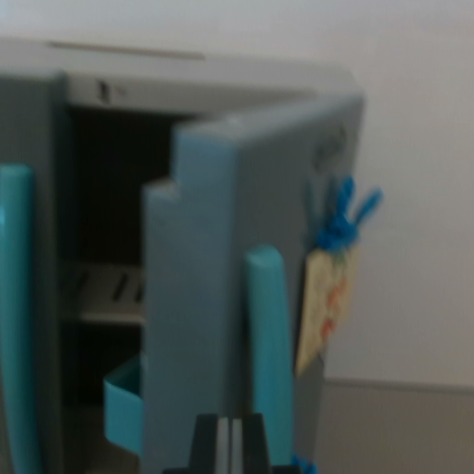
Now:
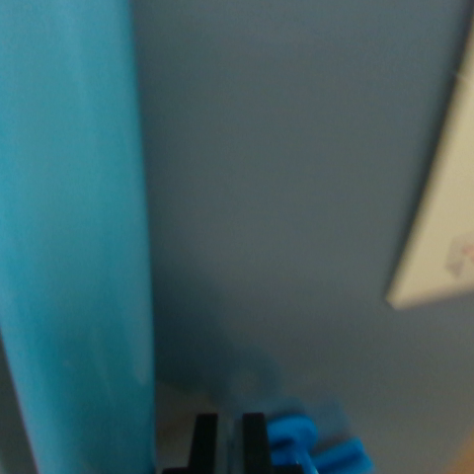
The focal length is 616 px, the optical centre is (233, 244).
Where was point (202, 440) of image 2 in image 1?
on the gripper
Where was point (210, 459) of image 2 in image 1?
on the gripper
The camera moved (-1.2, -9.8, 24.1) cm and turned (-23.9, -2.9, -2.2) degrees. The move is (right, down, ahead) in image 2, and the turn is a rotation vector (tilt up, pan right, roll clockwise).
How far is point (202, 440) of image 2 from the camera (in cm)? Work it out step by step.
In image 1: it moves with the camera, so can't triangulate
Depth ≈ 13.3 cm
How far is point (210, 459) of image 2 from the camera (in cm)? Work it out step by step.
In image 1: it moves with the camera, so can't triangulate
Depth ≈ 12.3 cm
